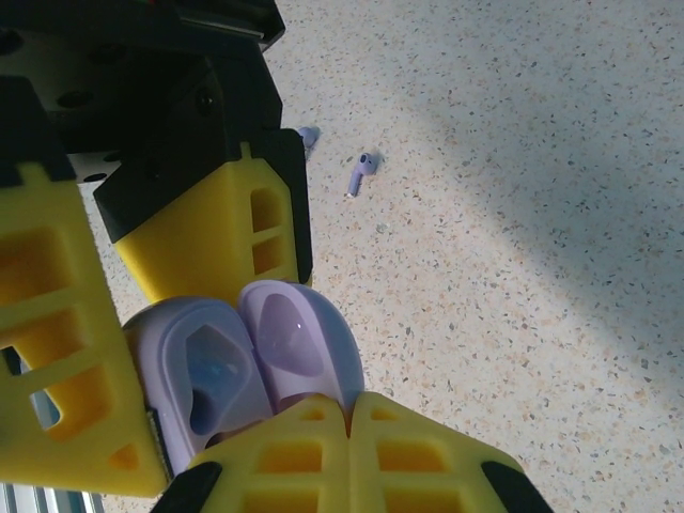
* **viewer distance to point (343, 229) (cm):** 29.9
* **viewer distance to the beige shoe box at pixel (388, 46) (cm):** Not in this picture.
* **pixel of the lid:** (298, 341)
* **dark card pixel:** No dark card in view.
